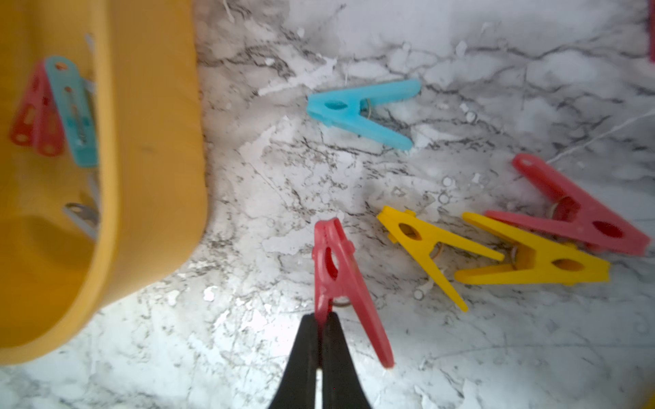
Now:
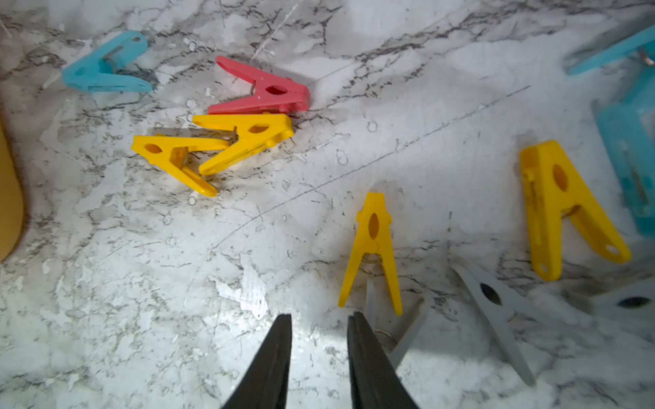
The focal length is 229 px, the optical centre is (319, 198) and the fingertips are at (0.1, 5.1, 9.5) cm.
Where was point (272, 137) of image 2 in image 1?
[580, 281]
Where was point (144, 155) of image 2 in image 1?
[394, 232]
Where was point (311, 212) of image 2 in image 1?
[578, 371]
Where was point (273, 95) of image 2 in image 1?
[600, 233]
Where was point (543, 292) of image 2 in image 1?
out of view
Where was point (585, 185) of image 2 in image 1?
out of view
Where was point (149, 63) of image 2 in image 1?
[406, 116]
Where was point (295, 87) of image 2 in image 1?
[632, 233]
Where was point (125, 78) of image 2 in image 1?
[386, 131]
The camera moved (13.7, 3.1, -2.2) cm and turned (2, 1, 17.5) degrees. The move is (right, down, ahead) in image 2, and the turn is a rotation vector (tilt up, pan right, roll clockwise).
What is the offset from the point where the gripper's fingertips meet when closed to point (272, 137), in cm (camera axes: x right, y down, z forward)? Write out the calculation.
Match in image 1: (580, 281)
Lens distortion: small
Corrected for the turn = (580, 281) rotated by (-2, -1, -17.5) degrees = (587, 207)
Disparity in x = 587 - 272 = 315 px
Pixels from centre = 587 - 319 = 268 px
Depth = (focal length × move right - pixels from centre × move ahead) / disparity = (229 × 13.7 - 268 × (-2.2)) / 315 = (3137.3 - (-589.6)) / 315 = 3726.9 / 315 = 11.8 cm
Right of the camera ≈ -2.4 cm
Down from the camera ≈ -2.9 cm
Offset = (right, down, depth) - fingertips = (-2.4, -2.9, 11.8) - (0.1, 5.1, 9.5) = (-2.5, -8.0, 2.3) cm
Between the fingers? no
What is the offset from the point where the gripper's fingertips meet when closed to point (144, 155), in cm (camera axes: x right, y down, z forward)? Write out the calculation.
Match in image 1: (394, 232)
Lens distortion: small
Corrected for the turn = (394, 232) rotated by (-2, -1, -17.5) degrees = (398, 216)
Disparity in x = 398 - 144 = 254 px
Pixels from centre = 398 - 319 = 79 px
Depth = (focal length × move right - pixels from centre × move ahead) / disparity = (229 × 13.7 - 79 × (-2.2)) / 254 = (3137.3 - (-173.8)) / 254 = 3311.1 / 254 = 13.0 cm
Right of the camera = (x - centre x) × depth / focal length = (144 - 319) × 13.0 / 229 = -9.9 cm
Down from the camera = (y - centre y) × depth / focal length = (155 - 198) × 13.0 / 229 = -2.4 cm
Offset = (right, down, depth) - fingertips = (-9.9, -2.4, 13.0) - (0.1, 5.1, 9.5) = (-10.0, -7.5, 3.5) cm
Between the fingers? no
